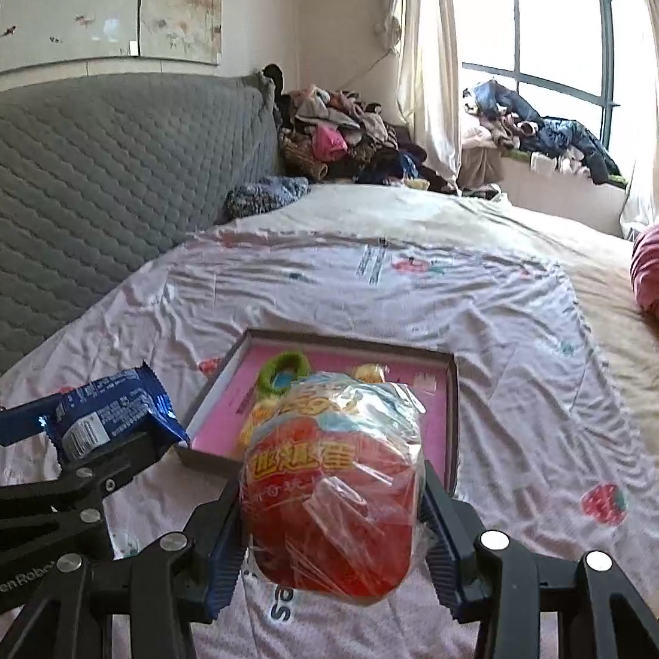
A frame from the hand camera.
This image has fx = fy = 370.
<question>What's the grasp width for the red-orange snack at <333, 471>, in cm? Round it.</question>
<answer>approx. 4 centimeters</answer>
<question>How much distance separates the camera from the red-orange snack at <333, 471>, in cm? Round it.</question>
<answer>approx. 8 centimeters</answer>
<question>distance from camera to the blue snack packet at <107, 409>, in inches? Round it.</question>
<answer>approx. 6 inches</answer>
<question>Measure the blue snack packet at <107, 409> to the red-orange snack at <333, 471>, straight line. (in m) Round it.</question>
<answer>approx. 0.14 meters</answer>
